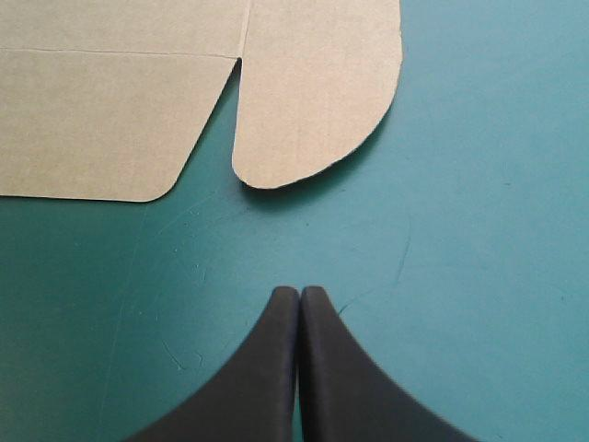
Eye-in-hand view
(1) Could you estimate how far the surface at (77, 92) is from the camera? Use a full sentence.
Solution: The surface at (77, 92) lies at roughly 263 mm from the camera.
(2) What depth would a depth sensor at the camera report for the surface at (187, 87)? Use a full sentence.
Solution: Seen from the camera, the surface at (187, 87) lies at a depth of 261 mm.
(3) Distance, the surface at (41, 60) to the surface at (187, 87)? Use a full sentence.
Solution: The actual distance between the surface at (41, 60) and the surface at (187, 87) is close to 92 mm.
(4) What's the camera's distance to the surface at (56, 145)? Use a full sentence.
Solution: The estimated depth of the surface at (56, 145) from the camera is 250 mm.
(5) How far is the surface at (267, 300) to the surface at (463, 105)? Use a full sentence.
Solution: The segment joining the surface at (267, 300) and the surface at (463, 105) has a length of 155 mm.
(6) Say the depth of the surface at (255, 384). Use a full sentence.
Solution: From the lens, the surface at (255, 384) is about 74 mm away.
